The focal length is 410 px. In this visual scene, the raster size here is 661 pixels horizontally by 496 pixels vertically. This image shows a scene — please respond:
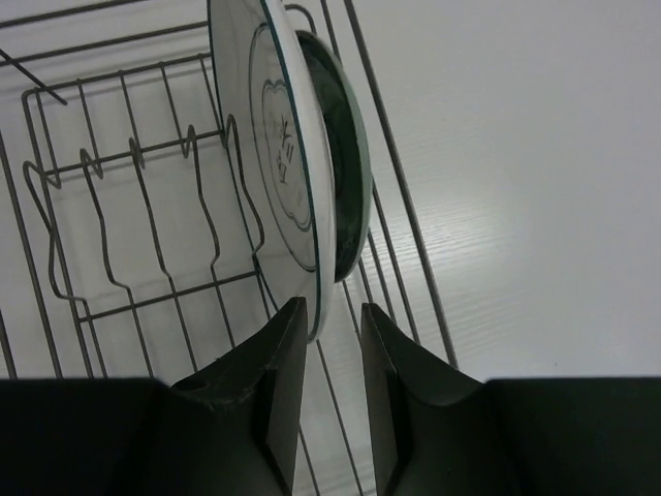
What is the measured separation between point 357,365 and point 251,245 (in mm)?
127

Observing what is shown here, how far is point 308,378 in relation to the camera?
31.8 centimetres

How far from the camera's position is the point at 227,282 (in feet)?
1.039

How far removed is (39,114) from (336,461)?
353mm

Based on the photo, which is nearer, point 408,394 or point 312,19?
point 408,394

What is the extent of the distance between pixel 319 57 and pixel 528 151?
230mm

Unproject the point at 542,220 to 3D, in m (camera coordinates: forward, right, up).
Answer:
(0.347, 0.176, 0.028)

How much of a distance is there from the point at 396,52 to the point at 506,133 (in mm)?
118

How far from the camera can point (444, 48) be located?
0.349 meters

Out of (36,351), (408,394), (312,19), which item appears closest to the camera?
(408,394)

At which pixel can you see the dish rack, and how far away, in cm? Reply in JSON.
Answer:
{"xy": [135, 226], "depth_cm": 31.2}

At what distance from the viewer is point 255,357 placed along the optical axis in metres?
0.091

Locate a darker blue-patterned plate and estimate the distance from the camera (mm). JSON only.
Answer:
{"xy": [349, 175], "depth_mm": 197}

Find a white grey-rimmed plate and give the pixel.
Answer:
(278,156)

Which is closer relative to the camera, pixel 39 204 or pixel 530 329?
pixel 39 204

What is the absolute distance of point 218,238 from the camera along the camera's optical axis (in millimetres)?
318

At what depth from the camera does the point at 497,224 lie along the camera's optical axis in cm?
34.3

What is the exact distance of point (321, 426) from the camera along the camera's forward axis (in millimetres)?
317

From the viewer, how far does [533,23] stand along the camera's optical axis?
1.180 ft

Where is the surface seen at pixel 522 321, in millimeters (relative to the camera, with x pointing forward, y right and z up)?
(338, 154, -58)
